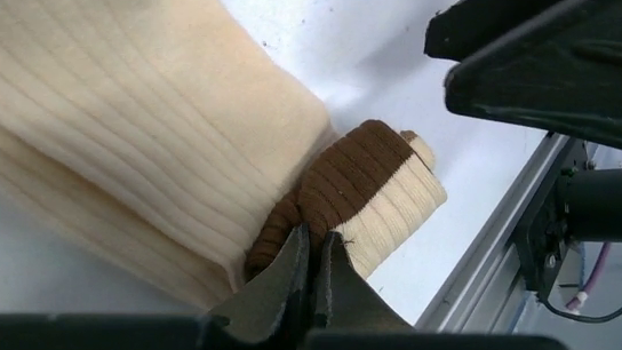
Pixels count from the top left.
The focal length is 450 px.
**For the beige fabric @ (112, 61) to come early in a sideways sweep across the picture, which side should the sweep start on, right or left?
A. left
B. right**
A. left

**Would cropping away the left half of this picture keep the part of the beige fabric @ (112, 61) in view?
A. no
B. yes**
A. no

